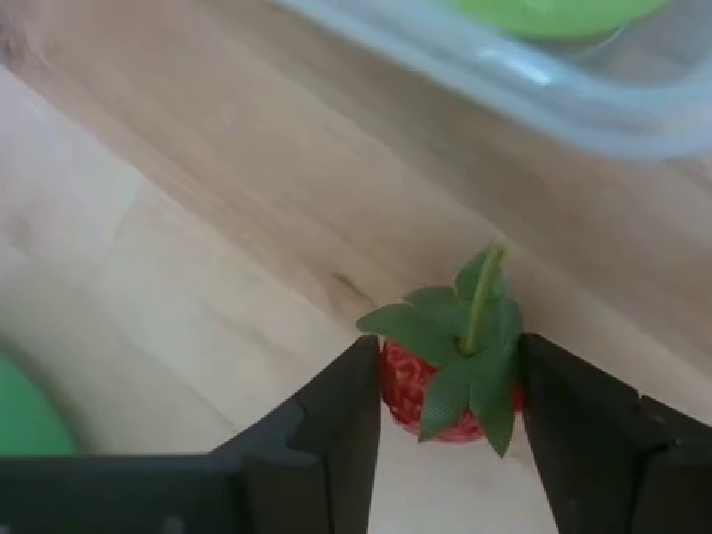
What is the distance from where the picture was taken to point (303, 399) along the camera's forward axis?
0.07 m

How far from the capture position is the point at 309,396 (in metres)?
0.08

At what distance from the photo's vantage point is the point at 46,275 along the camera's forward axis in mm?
152

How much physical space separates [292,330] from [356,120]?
56 millimetres

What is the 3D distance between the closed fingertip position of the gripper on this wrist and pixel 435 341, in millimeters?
11

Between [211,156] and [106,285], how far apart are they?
51 millimetres

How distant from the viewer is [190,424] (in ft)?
0.47

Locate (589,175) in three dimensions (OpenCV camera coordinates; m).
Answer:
(0.052, -0.020, 0.103)

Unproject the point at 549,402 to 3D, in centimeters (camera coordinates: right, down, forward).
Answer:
(3.4, 2.4, 8.2)

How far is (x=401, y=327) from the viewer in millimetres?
101

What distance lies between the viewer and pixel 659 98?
0.176ft

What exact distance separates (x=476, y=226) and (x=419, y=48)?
0.186 ft

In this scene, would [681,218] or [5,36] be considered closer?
[681,218]

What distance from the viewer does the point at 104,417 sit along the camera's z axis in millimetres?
154

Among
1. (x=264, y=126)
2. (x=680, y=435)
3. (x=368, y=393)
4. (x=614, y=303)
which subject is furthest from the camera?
(x=264, y=126)

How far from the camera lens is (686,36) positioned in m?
0.09

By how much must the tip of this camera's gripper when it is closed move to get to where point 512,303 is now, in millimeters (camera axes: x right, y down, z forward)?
(14, -11, 0)

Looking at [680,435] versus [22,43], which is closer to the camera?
[680,435]

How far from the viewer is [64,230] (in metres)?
0.15

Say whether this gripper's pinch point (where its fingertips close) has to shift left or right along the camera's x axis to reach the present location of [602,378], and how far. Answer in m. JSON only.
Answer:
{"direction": "right", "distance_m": 0.020}

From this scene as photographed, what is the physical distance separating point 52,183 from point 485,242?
12.4cm

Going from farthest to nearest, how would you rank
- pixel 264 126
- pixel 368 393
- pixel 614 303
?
pixel 264 126
pixel 614 303
pixel 368 393

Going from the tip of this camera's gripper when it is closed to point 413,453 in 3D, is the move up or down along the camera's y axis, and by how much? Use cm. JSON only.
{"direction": "down", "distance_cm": 2.9}

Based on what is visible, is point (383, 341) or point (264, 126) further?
point (264, 126)

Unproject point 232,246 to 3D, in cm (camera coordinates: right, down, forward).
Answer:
(-3.3, -0.5, 13.2)

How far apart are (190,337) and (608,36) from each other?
0.421 feet

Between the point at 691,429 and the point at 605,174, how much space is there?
0.06m
